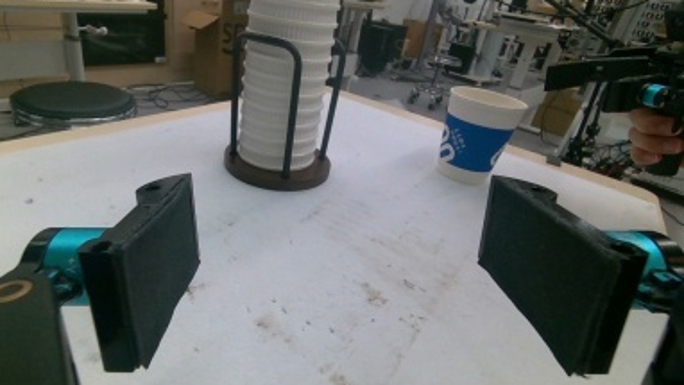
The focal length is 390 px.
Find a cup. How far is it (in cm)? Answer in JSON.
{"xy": [484, 113], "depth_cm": 38.8}
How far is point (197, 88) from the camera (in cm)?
276.0
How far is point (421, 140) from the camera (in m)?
0.54
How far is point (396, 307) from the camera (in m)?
0.25
